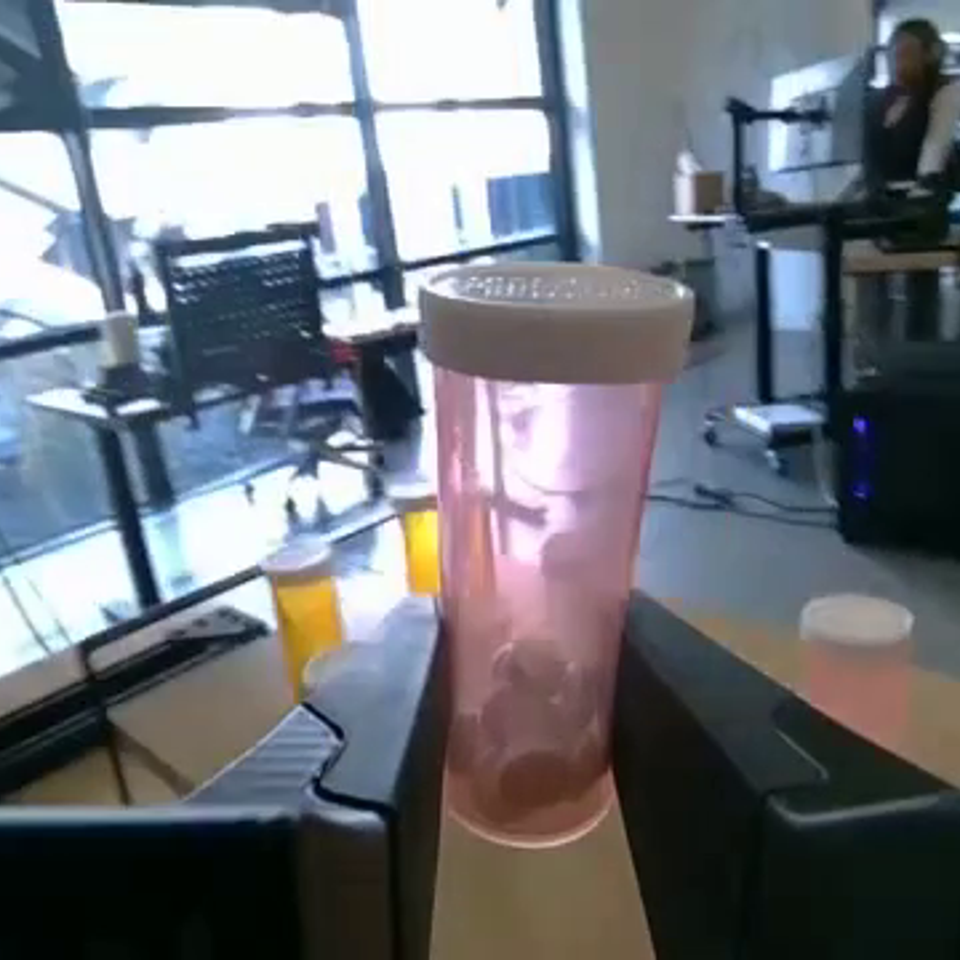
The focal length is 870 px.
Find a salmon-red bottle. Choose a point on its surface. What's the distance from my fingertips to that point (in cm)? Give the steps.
Where the fingertips would meet: at (528, 629), depth ≈ 10.9 cm
Salmon-red bottle: at (540, 537), depth ≈ 8.3 cm
Forward = object depth − fingertip depth = 8.3 − 10.9 = -2.6 cm
Right of the fingertips ≈ -0.1 cm
Down from the fingertips ≈ -1.3 cm
Total distance = √(forward² + right² + down²) = √((-2.6)² + (-0.1)² + (-1.3)²) = 2.9 cm
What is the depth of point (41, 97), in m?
3.34
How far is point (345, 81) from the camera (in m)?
4.17
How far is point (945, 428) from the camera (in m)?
2.43
